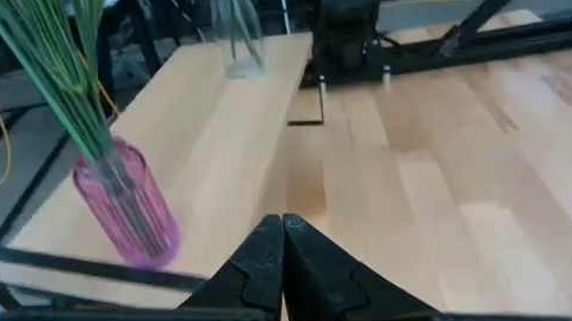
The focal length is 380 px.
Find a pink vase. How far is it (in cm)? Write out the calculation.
Pixel: (116, 183)
Edges: (100, 224), (159, 191)
Apparent size = sqrt((159 - 100)**2 + (224 - 191)**2) = 68 px
Real size ~ 4.3 cm
Distance = focal length * real size / apparent size = 380 * 4.3 / 68 = 24.0 cm
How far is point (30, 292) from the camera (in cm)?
27.5
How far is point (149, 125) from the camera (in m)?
0.41
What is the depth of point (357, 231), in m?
0.43
